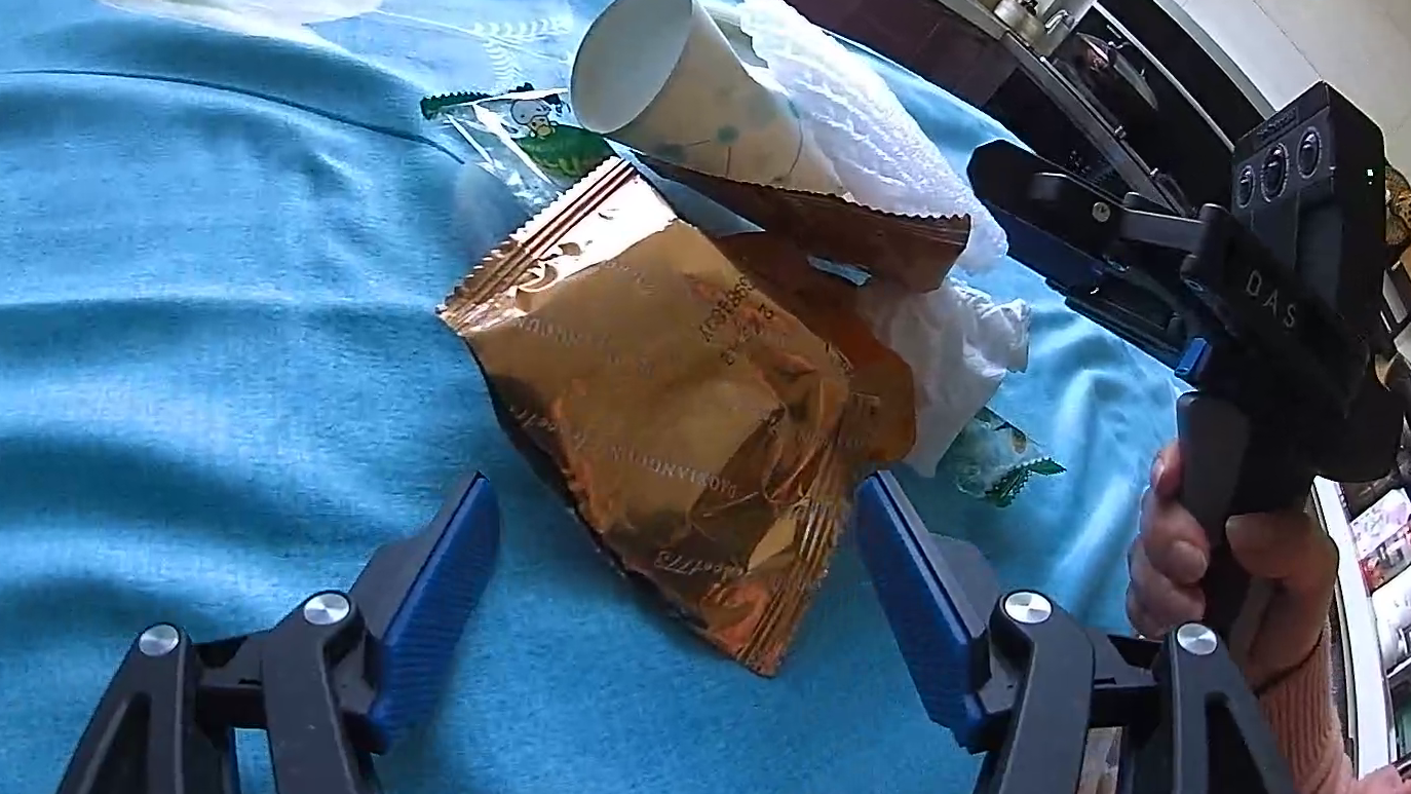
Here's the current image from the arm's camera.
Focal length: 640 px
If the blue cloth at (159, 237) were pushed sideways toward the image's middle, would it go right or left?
right

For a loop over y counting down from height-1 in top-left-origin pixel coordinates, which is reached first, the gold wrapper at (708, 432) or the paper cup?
the gold wrapper

